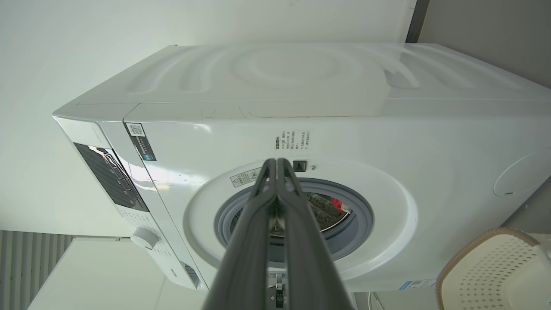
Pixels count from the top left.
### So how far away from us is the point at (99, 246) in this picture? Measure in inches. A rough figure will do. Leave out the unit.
51

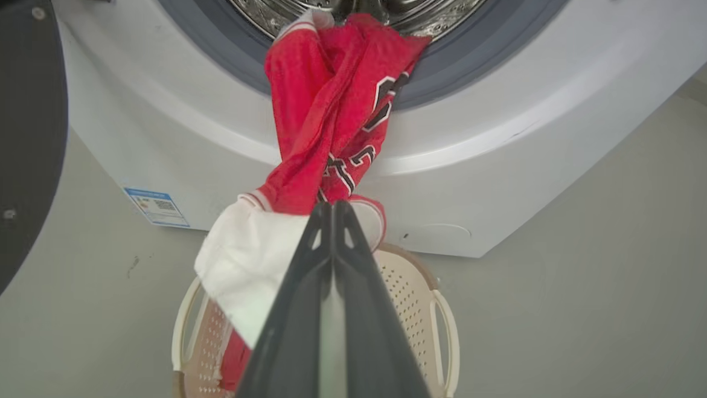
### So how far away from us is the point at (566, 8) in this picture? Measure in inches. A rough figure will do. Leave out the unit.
9

